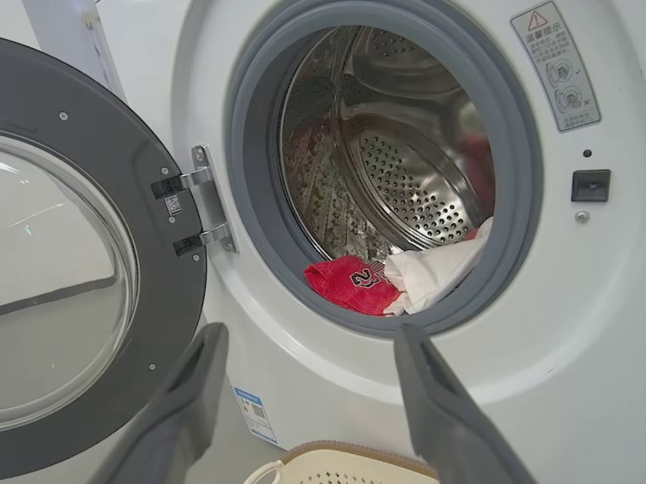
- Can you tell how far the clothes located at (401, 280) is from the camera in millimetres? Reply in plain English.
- The clothes located at (401, 280) sits about 469 mm away.
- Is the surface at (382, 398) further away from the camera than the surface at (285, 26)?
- Yep.
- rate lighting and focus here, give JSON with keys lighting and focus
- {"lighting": "bright, fairly even", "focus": "slightly soft"}
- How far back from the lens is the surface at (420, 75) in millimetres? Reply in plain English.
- Estimated at 610 mm.
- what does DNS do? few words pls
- Translates domain names to IP addresses
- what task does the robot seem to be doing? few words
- Loading or unloading laundry
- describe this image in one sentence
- A wrist-camera view of an open white front-loading washing machine with red and white fabric at the drum opening, gripper fingers in the foreground and part of a cream basket below.
